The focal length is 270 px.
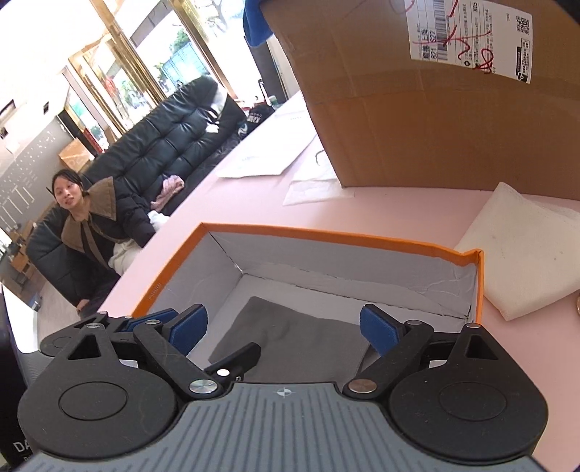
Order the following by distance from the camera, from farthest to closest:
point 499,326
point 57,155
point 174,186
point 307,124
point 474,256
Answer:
point 57,155, point 174,186, point 307,124, point 499,326, point 474,256

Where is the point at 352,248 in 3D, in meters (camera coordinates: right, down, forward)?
(0.057, 0.003, 0.216)

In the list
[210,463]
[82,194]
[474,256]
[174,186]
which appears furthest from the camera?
[174,186]

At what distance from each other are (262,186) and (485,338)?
491mm

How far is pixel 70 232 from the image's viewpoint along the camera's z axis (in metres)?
1.12

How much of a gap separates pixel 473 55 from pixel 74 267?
5.944 feet

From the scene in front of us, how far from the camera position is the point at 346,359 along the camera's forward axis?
0.23 m

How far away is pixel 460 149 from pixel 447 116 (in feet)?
0.15

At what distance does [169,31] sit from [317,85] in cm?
335.3

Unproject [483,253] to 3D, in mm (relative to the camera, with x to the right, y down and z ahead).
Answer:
(132, 6, 142)

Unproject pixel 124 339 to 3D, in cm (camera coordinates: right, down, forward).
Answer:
(-5.4, 3.3, 7.8)

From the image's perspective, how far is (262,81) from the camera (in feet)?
6.96

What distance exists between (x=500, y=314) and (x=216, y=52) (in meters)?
2.95

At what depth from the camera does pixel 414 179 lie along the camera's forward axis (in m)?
0.33

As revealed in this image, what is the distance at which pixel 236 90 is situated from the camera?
2.44m

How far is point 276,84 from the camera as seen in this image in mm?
2018

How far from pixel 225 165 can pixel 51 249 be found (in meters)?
1.36

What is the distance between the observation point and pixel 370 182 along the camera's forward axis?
376mm

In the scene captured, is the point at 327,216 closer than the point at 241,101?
Yes

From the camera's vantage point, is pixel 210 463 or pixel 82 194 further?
pixel 82 194

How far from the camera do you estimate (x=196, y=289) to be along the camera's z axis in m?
0.33

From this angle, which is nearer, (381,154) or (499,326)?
(499,326)

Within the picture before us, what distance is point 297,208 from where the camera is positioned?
0.43 meters
